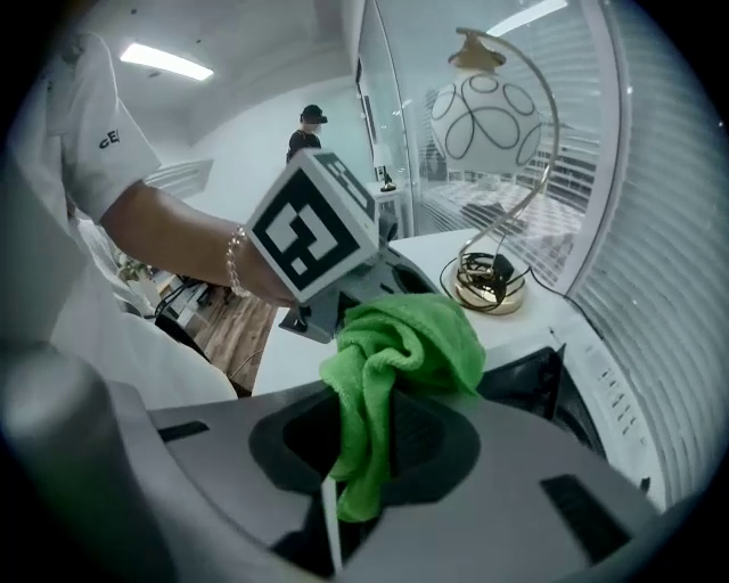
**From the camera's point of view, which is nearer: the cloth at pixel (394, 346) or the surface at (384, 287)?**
The cloth at pixel (394, 346)

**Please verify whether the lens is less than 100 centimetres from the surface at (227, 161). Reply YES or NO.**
NO

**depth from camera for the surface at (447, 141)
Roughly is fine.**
Around 14 centimetres

